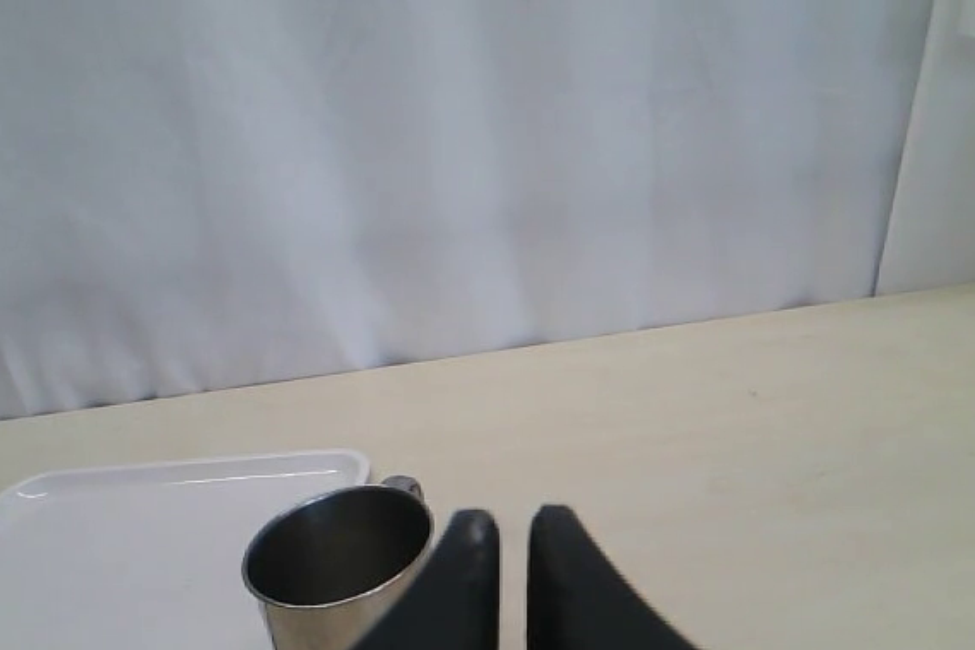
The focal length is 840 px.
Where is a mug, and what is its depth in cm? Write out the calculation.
Location: (336, 560)
Opposite edges: (263, 610), (428, 543)
Size in pixels = √((428 - 263)² + (610 - 543)²) = 178 px
Real size ≈ 7.8 cm
Distance from the camera = focal length · real size / size in pixels = 840 · 7.8 / 178 = 36.8 cm
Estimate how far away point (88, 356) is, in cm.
72.2
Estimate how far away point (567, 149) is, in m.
0.652
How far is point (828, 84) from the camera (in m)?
0.638
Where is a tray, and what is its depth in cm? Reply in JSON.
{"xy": [93, 582], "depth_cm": 50.2}
